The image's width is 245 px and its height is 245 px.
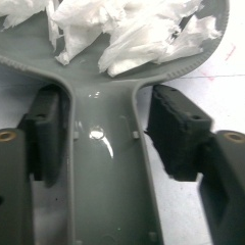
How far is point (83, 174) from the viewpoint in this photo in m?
0.08

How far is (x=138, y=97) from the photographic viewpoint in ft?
0.40

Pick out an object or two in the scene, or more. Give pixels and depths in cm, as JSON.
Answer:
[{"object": "handle", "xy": [106, 169], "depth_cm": 8.1}]

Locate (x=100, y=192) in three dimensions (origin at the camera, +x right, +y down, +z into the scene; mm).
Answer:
(-8, 24, 77)

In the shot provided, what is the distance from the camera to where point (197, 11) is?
0.402ft

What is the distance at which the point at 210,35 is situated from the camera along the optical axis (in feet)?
0.35

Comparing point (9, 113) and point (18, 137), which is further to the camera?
point (9, 113)

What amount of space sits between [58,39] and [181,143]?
0.08 meters

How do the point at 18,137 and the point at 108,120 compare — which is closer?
the point at 18,137

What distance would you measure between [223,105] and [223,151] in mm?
87

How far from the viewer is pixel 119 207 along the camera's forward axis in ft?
0.24

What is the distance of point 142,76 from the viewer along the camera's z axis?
0.10 metres

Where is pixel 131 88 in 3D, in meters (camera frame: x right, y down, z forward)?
(0.003, -0.015, 0.099)

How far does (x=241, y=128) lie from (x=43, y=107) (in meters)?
0.12

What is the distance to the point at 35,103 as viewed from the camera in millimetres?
82

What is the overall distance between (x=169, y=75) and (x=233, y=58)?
9.0cm

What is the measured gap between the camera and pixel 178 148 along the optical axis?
7.8cm

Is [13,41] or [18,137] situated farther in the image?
[13,41]
